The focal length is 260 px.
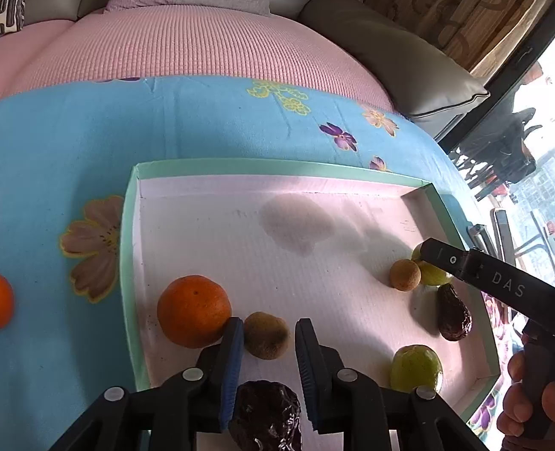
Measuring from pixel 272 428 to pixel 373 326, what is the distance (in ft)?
0.358

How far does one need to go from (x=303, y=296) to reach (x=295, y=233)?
4.6 cm

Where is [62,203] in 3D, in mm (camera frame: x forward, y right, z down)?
(134, -146, -20)

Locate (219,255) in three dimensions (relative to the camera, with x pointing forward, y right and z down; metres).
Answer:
(0.154, -0.035, 0.018)

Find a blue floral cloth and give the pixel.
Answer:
[48,160]

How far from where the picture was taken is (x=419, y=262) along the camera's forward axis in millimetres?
193

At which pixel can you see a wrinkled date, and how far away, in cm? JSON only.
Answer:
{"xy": [267, 425], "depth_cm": 8.6}

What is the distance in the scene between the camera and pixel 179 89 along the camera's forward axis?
0.233 meters

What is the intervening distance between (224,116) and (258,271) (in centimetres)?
15.5

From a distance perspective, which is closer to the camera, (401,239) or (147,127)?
(147,127)

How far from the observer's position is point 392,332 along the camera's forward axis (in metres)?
0.171

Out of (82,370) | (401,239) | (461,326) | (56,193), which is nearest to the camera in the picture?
(82,370)

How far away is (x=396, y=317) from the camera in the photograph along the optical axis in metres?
0.180

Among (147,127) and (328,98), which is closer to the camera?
(147,127)

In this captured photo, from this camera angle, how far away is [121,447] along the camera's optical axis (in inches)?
1.51

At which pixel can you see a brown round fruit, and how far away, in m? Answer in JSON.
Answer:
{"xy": [266, 335], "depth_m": 0.120}

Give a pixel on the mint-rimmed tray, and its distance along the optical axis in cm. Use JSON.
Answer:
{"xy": [128, 254], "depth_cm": 11.2}

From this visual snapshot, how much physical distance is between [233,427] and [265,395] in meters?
0.022

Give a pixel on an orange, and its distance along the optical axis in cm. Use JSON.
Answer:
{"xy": [194, 309], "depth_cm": 10.6}

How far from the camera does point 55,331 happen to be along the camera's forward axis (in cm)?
9.6

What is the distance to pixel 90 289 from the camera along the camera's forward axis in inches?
4.63

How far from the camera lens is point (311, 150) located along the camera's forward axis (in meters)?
0.247
